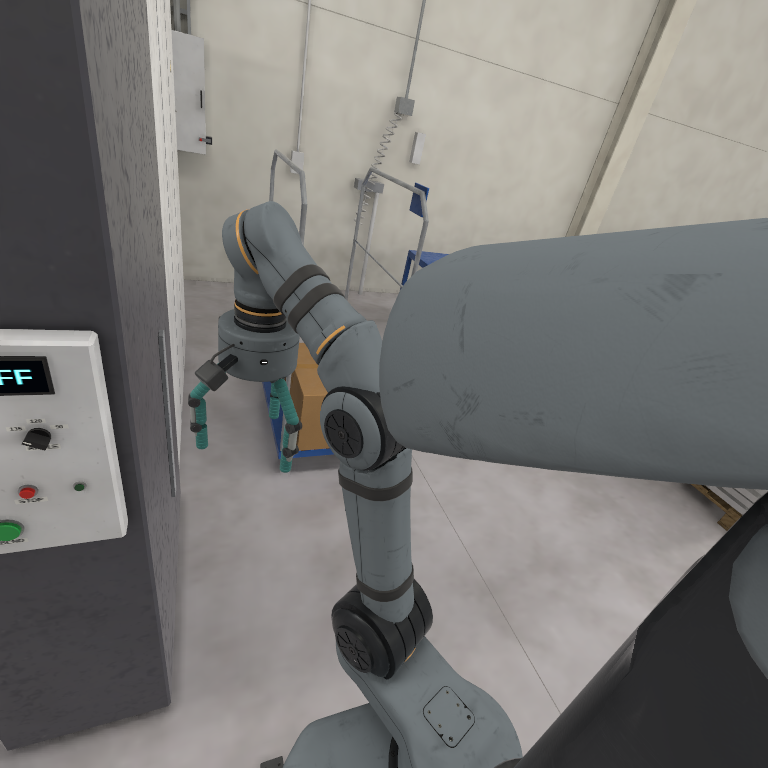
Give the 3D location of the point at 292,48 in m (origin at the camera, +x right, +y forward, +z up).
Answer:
(-0.840, 3.929, 3.082)

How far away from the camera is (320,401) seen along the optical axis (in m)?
2.28

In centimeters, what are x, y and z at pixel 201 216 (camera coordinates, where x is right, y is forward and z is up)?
(-188.5, 441.8, 173.0)

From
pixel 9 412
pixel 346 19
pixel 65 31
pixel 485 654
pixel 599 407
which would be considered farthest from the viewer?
pixel 346 19

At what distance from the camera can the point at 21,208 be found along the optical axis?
610 mm

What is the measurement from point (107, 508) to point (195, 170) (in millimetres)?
4253

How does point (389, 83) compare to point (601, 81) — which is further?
point (601, 81)

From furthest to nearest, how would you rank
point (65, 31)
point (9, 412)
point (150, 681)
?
point (150, 681) → point (9, 412) → point (65, 31)

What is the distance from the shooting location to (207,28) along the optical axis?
366.4 cm

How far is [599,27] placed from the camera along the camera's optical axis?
186.01 inches

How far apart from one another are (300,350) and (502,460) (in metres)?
2.63

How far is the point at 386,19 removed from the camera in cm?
404.7

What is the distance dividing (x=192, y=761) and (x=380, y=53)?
207.90 inches

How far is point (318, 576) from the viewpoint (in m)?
2.00

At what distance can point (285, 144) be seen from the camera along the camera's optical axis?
170.17 inches

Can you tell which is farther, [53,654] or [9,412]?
[53,654]

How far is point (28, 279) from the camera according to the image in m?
0.66

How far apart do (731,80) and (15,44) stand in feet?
26.29

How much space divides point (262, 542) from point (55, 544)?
1295mm

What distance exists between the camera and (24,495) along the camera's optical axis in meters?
0.79

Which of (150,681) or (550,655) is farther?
(550,655)

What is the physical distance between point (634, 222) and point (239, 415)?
6.42 metres

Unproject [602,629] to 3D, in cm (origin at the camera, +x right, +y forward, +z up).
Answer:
(104.5, 204.6, -117.5)
